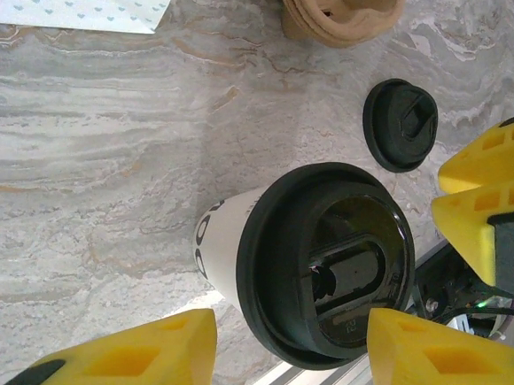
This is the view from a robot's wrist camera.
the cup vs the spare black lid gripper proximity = The cup
